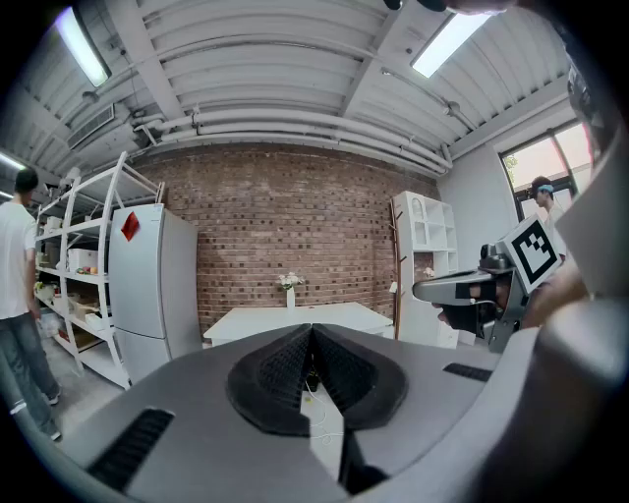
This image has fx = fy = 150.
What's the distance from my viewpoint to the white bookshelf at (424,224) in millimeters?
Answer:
approx. 1450 mm
